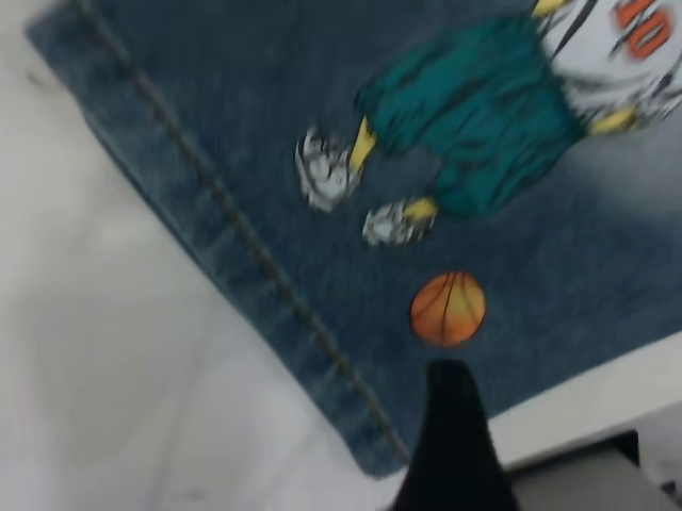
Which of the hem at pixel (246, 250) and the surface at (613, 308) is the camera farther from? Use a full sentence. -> As for the hem at pixel (246, 250) and the surface at (613, 308), the farther away is the surface at (613, 308).
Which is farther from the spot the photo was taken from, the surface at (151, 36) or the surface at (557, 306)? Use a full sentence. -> Depth comparison of the surface at (151, 36) and the surface at (557, 306): the farther is the surface at (557, 306).
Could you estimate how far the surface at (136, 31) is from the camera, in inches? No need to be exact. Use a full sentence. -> From the viewpoint of this photo, the surface at (136, 31) is 7 inches away.
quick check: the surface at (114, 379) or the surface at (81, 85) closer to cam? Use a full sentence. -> Looking at the surface at (114, 379) and the surface at (81, 85), the camera sits closer to the surface at (81, 85).
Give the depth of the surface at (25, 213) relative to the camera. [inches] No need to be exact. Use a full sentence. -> The range from the camera to the surface at (25, 213) is 8 inches.
